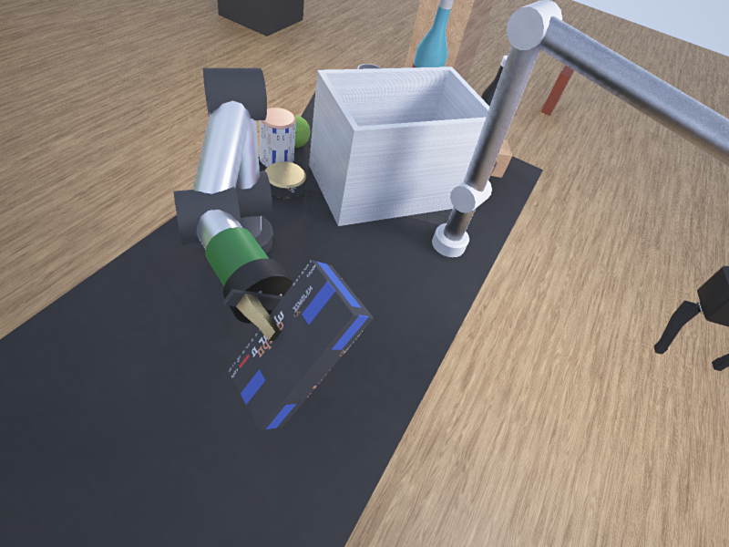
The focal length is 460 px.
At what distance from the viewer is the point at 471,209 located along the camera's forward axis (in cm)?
81.4

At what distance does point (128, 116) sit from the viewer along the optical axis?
214.6cm

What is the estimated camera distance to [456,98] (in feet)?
3.15

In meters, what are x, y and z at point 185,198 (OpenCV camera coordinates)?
(-0.239, -0.101, 0.612)

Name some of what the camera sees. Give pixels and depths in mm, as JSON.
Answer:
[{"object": "can", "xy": [277, 137], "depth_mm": 937}, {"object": "box", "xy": [300, 345], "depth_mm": 491}]

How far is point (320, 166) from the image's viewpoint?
37.77 inches

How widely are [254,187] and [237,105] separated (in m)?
0.13

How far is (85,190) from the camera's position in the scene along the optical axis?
179.5 cm

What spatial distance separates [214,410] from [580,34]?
699 millimetres

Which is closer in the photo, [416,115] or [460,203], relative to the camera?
[460,203]

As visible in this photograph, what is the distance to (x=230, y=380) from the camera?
2.214 ft

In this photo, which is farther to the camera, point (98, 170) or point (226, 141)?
point (98, 170)

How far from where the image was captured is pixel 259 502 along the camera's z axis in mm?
577

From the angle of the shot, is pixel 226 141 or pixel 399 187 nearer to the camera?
pixel 226 141

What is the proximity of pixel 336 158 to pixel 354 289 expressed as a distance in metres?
0.25

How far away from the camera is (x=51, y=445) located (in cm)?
58.0

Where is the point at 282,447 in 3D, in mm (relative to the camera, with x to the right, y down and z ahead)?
(-111, 237, 626)

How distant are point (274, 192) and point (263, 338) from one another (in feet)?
1.57
